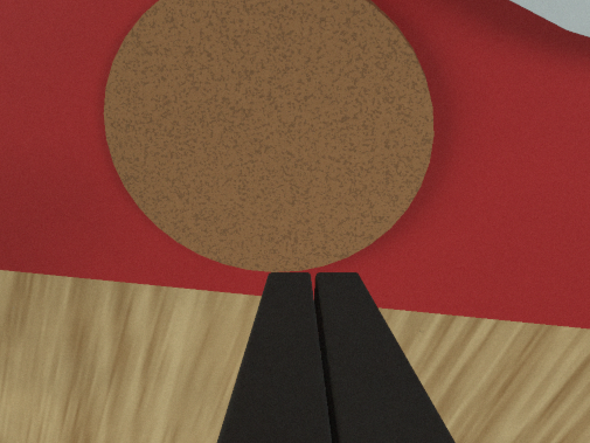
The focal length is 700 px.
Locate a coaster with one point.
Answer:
(269, 118)

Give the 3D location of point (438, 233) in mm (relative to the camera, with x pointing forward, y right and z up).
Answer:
(238, 48, -4)

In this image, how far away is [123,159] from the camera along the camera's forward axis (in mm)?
229

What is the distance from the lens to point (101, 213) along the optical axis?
246 mm

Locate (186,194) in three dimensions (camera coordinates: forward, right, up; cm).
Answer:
(23.4, -3.6, 0.9)

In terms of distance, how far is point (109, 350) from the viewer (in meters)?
0.280

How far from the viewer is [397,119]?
21.4 cm

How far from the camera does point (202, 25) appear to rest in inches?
8.00

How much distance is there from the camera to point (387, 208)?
0.755ft

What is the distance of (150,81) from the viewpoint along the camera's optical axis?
214 mm

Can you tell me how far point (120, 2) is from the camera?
20.6cm
